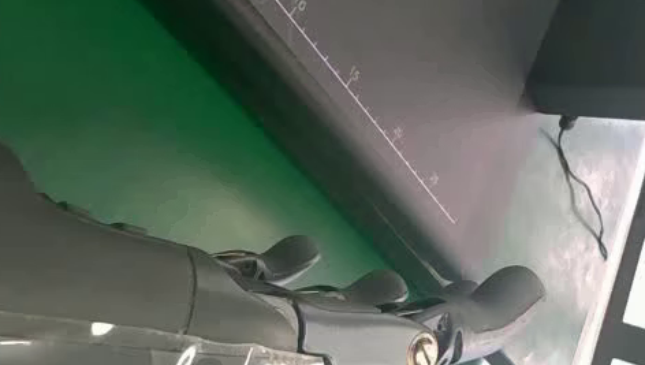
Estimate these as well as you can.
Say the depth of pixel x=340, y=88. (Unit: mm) 294 mm.
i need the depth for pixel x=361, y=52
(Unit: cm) 30.0 cm.
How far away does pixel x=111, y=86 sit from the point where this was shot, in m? 0.286 m.
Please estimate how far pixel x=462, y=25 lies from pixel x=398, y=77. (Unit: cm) 7.3 cm.
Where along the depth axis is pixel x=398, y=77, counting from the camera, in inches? 12.7 in.
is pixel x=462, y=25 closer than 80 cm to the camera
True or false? True.
